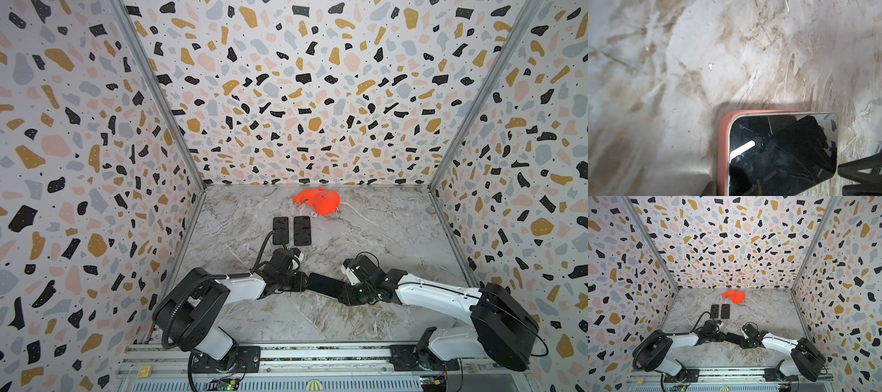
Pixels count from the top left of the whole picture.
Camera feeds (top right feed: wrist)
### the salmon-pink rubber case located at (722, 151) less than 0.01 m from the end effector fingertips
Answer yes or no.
no

